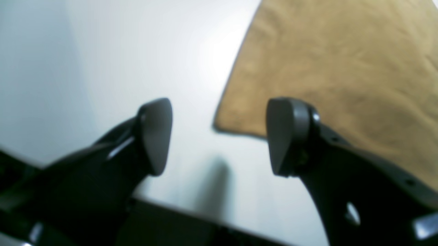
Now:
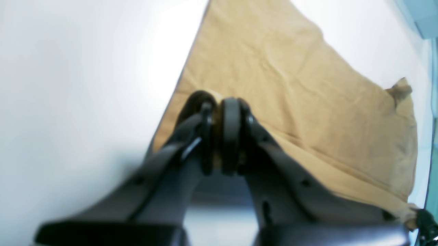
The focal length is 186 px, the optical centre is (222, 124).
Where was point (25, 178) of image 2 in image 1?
[147, 50]
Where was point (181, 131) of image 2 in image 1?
on the gripper
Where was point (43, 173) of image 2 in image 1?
[162, 47]
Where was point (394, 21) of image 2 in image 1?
out of view
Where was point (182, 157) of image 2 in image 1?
on the gripper
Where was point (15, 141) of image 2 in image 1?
[140, 18]
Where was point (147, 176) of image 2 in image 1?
on the gripper
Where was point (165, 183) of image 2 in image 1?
on the gripper
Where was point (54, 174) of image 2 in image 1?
[170, 50]
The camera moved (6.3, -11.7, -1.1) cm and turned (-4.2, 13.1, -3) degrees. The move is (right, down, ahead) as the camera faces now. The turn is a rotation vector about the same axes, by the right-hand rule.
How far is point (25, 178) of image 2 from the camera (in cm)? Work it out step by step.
Match in image 1: (147, 50)
Lens distortion: too large to triangulate
Depth ≈ 14.1 cm
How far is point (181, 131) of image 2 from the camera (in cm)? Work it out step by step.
Match in image 1: it moves with the camera, so can't triangulate
Depth ≈ 9.2 cm
